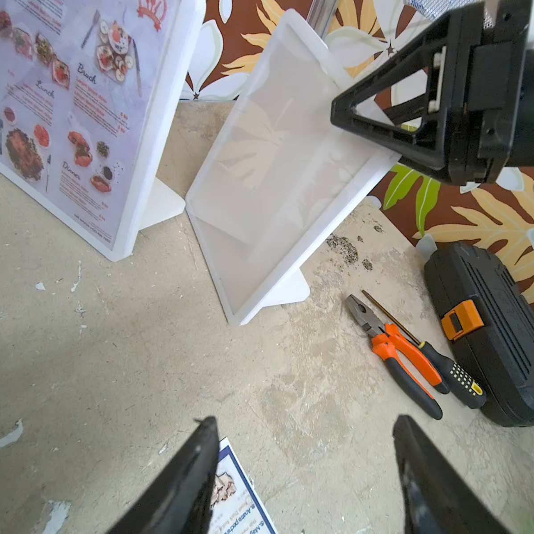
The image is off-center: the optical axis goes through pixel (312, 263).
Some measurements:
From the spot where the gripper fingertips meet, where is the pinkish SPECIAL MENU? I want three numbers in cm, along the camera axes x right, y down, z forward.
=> (-16.8, -19.2, 11.9)
